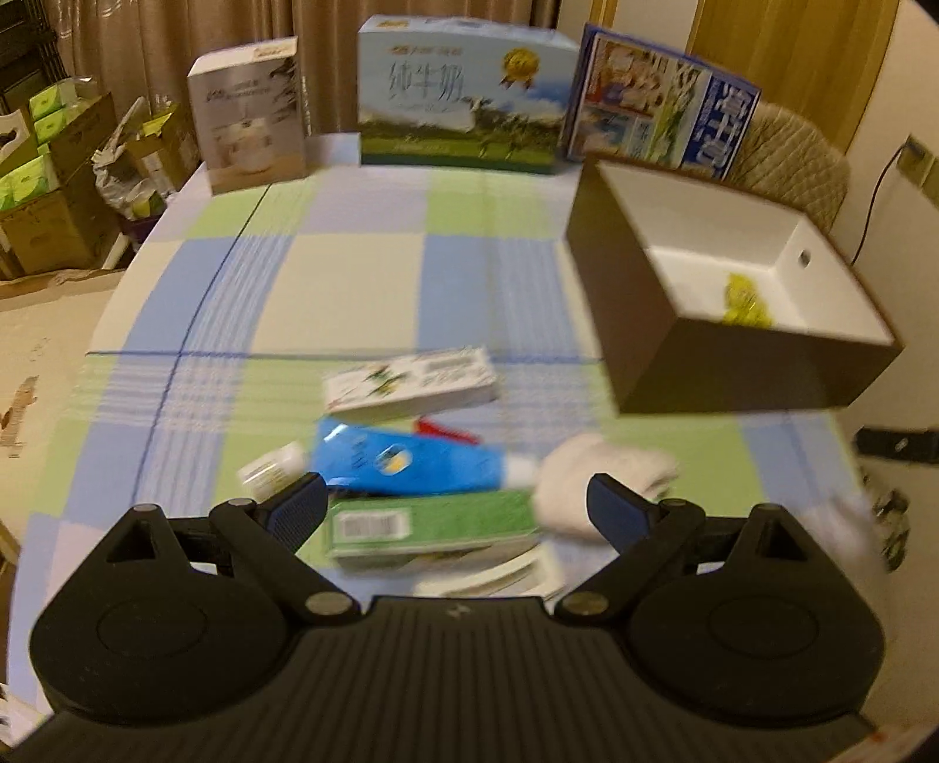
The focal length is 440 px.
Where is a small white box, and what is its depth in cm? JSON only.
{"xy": [409, 385], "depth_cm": 31.7}
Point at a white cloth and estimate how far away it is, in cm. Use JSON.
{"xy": [558, 499], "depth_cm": 26.1}
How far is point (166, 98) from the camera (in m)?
1.075
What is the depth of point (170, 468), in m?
0.276
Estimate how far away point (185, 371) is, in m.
0.331
